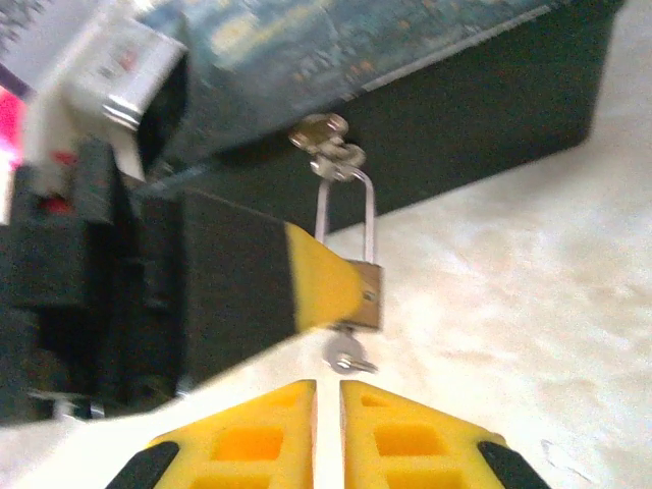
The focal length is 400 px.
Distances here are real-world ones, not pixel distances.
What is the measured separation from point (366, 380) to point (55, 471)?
0.651 ft

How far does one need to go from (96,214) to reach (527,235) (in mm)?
177

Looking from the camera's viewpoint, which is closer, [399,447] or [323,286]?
[399,447]

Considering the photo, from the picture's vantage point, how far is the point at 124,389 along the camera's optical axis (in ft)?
0.341

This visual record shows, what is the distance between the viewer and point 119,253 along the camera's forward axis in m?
0.112

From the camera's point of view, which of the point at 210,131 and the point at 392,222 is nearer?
the point at 210,131

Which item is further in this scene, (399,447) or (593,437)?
(593,437)

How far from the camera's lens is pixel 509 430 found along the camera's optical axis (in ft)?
0.515

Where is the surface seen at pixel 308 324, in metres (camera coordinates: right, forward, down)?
(-0.005, 0.121, 0.023)

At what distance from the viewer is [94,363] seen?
101 millimetres

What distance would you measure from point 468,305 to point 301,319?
0.323ft

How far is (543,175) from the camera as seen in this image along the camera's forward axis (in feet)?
0.654

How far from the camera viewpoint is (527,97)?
16.2 centimetres

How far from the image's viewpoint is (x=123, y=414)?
0.337 ft

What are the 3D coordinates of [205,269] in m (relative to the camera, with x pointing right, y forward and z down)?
(-0.034, 0.113, 0.006)

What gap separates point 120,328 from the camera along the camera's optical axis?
4.25 inches

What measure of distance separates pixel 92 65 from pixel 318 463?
7.12 inches

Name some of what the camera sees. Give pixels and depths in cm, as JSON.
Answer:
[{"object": "small silvery key", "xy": [346, 354], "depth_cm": 14.6}, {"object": "brass padlock", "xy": [367, 295], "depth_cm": 15.1}, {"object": "clasp", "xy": [324, 143], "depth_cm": 16.2}]
